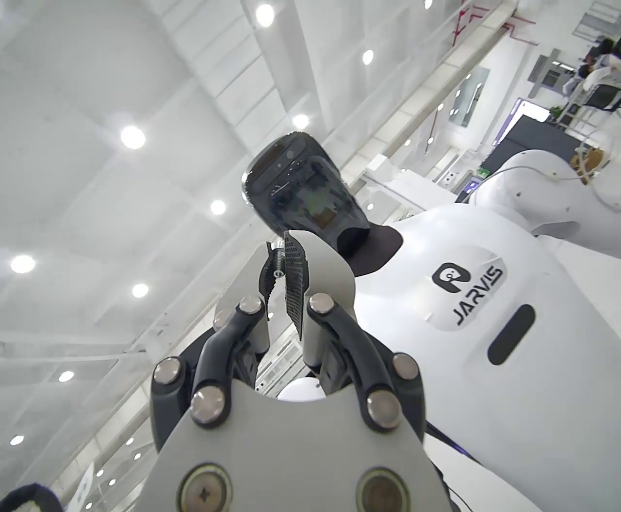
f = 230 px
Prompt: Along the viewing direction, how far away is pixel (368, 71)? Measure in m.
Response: Somewhere near 4.18 metres.

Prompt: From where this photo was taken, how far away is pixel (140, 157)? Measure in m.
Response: About 3.09 metres from the camera.

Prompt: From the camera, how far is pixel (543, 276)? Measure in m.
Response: I'd estimate 0.21 metres.

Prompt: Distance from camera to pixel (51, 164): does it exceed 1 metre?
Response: Yes

